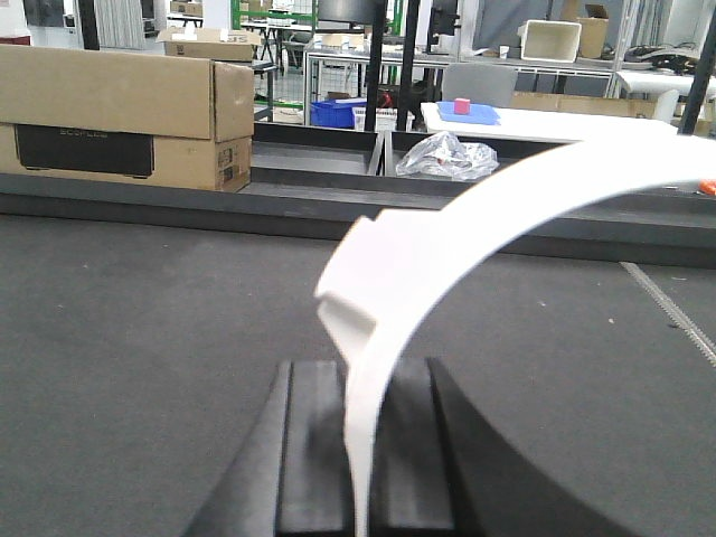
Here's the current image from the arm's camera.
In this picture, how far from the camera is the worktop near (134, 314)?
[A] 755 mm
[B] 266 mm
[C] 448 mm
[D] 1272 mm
A

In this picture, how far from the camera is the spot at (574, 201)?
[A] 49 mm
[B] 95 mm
B

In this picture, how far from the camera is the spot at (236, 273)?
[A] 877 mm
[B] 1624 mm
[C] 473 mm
A

